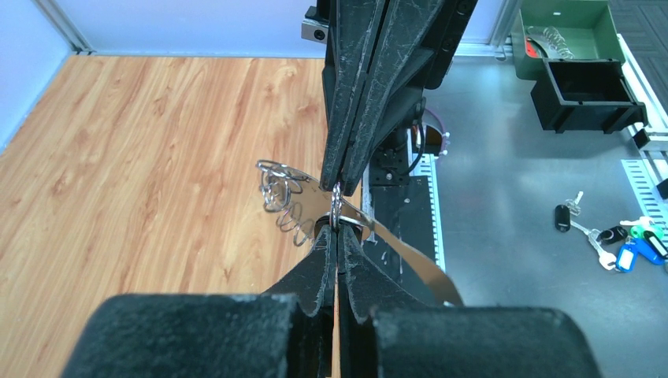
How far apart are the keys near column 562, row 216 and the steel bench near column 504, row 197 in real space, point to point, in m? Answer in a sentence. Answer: Measured in 3D, the distance from the keys near column 562, row 216 to the steel bench near column 504, row 197 is 0.092 m.
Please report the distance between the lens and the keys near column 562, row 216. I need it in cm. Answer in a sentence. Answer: Looking through the camera, the keys near column 562, row 216 is about 55.2 cm away.
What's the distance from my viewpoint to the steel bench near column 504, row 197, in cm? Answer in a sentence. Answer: In camera coordinates, the steel bench near column 504, row 197 has a depth of 58.0 cm.
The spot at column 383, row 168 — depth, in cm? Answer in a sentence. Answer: The estimated depth of the spot at column 383, row 168 from the camera is 60.6 cm.
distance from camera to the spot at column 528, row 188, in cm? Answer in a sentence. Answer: The spot at column 528, row 188 sits 58.9 cm from the camera.
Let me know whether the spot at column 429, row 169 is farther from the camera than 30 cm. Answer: yes
